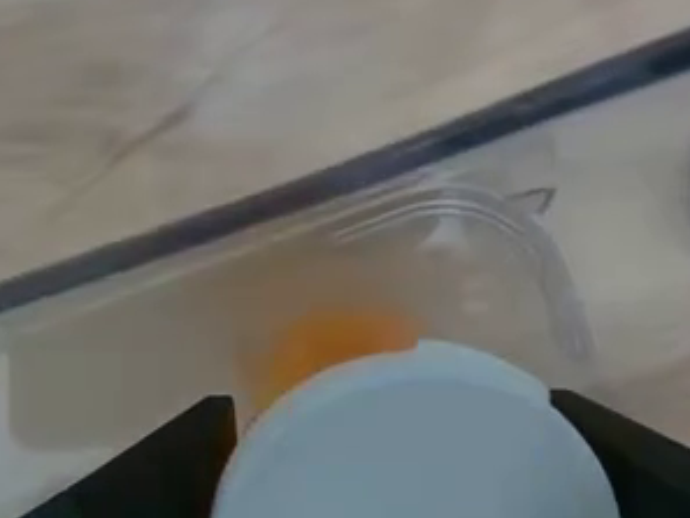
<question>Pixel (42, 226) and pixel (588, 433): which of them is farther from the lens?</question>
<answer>pixel (42, 226)</answer>
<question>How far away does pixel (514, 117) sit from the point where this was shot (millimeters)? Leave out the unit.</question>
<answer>149</answer>
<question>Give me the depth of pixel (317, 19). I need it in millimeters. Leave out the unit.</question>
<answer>143</answer>
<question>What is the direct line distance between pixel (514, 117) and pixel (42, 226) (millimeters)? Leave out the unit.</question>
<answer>93</answer>
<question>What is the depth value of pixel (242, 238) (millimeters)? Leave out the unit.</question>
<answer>145</answer>
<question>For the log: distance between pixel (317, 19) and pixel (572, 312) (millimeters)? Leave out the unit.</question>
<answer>77</answer>
